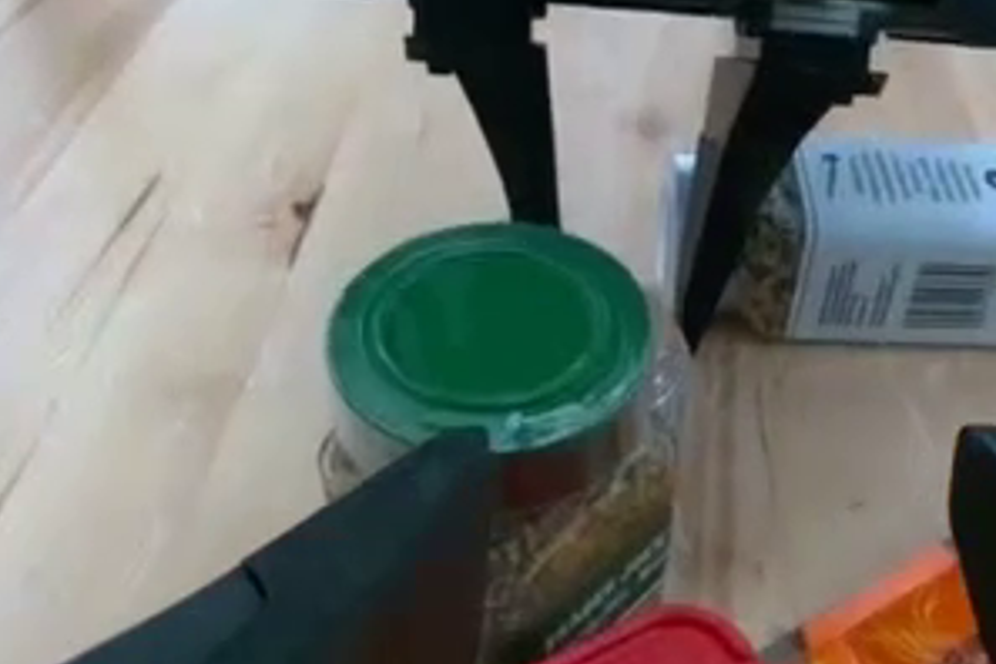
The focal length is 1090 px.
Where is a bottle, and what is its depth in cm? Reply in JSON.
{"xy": [900, 243], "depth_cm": 27.4}
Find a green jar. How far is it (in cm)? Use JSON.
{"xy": [491, 357], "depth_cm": 14.4}
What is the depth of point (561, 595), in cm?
15.8
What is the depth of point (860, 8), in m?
0.235
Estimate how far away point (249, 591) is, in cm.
7.1
